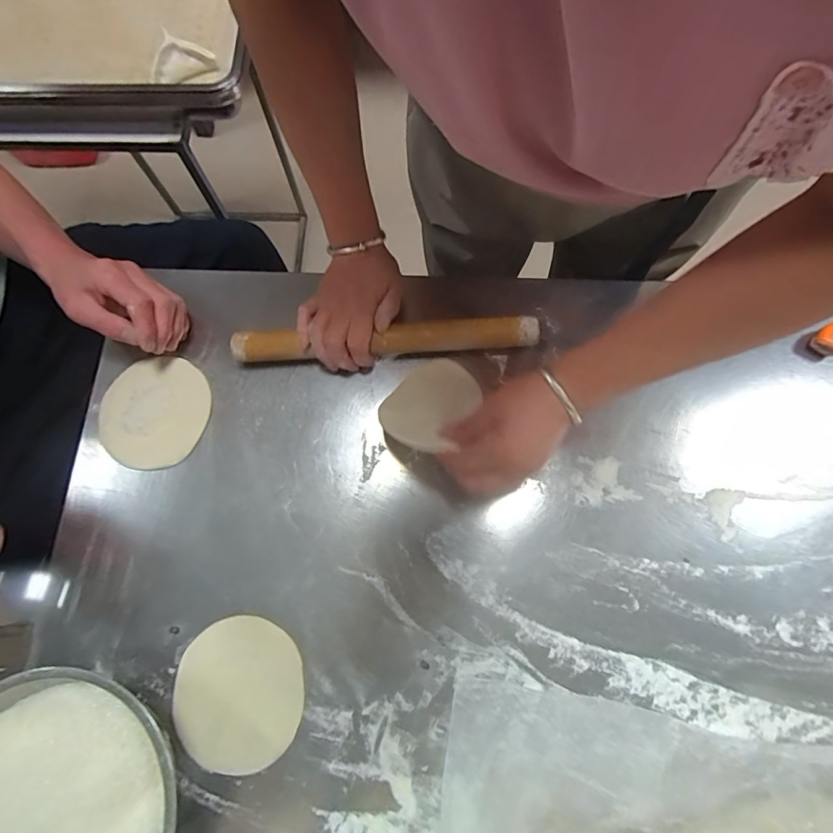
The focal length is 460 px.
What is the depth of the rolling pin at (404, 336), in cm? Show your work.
Edge pixels: (230, 349), (539, 330)
True size ≈ 32.1 cm
Apparent size = √((539 − 230)² + (349 − 330)²) = 310 px
Depth = focal length × true size ÷ apparent size = 460 × 32.1 ÷ 310 = 47.6 cm
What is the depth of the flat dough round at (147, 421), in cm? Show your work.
Edge pixels: (98, 411), (211, 411)
True size ≈ 11.7 cm
Apparent size = 211 − 98 = 113 px
Depth = focal length × true size ÷ apparent size = 460 × 11.7 ÷ 113 = 47.6 cm
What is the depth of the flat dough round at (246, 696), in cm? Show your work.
Edge pixels: (238, 615), (238, 776)
True size ≈ 14.0 cm
Apparent size = 776 − 615 = 161 px
Depth = focal length × true size ÷ apparent size = 460 × 14.0 ÷ 161 = 40.0 cm
